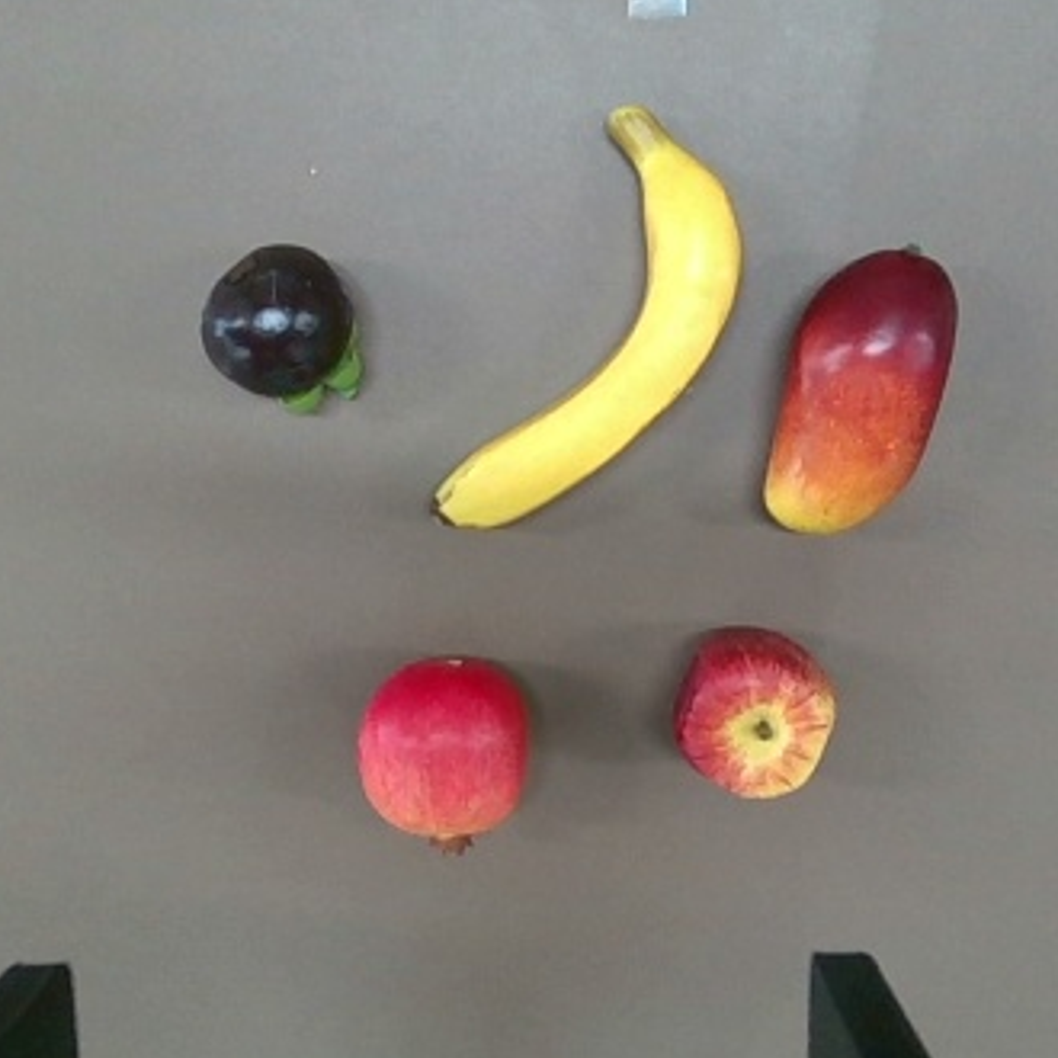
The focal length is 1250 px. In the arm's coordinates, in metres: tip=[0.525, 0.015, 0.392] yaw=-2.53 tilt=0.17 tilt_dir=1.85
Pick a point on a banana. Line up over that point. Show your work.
Banana: at (565, 440)
Spot straight below the gripper: (551, 453)
Error right in the image ≈ 0.006 m
Error up in the image ≈ 0.005 m
Image right, in the arm's axes = (cos(yaw), sin(yaw)) = (cos(-2.53), sin(-2.53)) = (-0.819, -0.574)
Image up, in the arm's axes = (-sin(yaw), cos(yaw)) = (0.574, -0.819)
Move = error right × image right + error up × image up = 0.006 × (-0.819, -0.574) + 0.005 × (0.574, -0.819) = (-0.002, -0.008) m
New position = tip + move = (0.525, 0.015) + (-0.002, -0.008) = (0.523, 0.007) m
Length of the move = √((-0.002)² + (-0.008)²) = 0.008 m
Lined up before moving (within 0.02 m)? 0.008 < 0.02, so yes
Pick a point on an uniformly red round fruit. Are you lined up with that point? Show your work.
Uniformly red round fruit: at (444, 726)
Spot straight below the gripper: (551, 453)
Error right in the image ≈ -0.046 m
Error up in the image ≈ -0.112 m
Image right, in the arm's axes = (cos(yaw), sin(yaw)) = (cos(-2.53), sin(-2.53)) = (-0.819, -0.574)
Image up, in the arm's axes = (-sin(yaw), cos(yaw)) = (0.574, -0.819)
Move = error right × image right + error up × image up = -0.046 × (-0.819, -0.574) + (-0.112) × (0.574, -0.819) = (-0.027, 0.118) m
New position = tip + move = (0.525, 0.015) + (-0.027, 0.118) = (0.498, 0.133) m
Length of the move = √((-0.027)² + 0.118²) = 0.121 m
Lined up (within 0.02 m)? 0.121 ≥ 0.02, so no
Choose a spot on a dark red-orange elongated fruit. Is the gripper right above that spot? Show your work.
Dark red-orange elongated fruit: at (873, 351)
Spot straight below the gripper: (551, 453)
Error right in the image ≈ 0.128 m
Error up in the image ≈ 0.042 m
Image right, in the arm's axes = (cos(yaw), sin(yaw)) = (cos(-2.53), sin(-2.53)) = (-0.819, -0.574)
Image up, in the arm's axes = (-sin(yaw), cos(yaw)) = (0.574, -0.819)
Move = error right × image right + error up × image up = 0.128 × (-0.819, -0.574) + 0.042 × (0.574, -0.819) = (-0.081, -0.108) m
New position = tip + move = (0.525, 0.015) + (-0.081, -0.108) = (0.444, -0.093) m
Length of the move = √((-0.081)² + (-0.108)²) = 0.135 m
Lined up (within 0.02 m)? 0.135 ≥ 0.02, so no
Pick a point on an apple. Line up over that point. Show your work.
Apple: at (758, 694)
Spot straight below the gripper: (551, 453)
Error right in the image ≈ 0.085 m
Error up in the image ≈ -0.097 m
Image right, in the arm's axes = (cos(yaw), sin(yaw)) = (cos(-2.53), sin(-2.53)) = (-0.819, -0.574)
Image up, in the arm's axes = (-sin(yaw), cos(yaw)) = (0.574, -0.819)
Move = error right × image right + error up × image up = 0.085 × (-0.819, -0.574) + (-0.097) × (0.574, -0.819) = (-0.125, 0.031) m
New position = tip + move = (0.525, 0.015) + (-0.125, 0.031) = (0.400, 0.046) m
Length of the move = √((-0.125)² + 0.031²) = 0.129 m
Lined up before moving (within 0.02 m)? 0.129 ≥ 0.02, so no
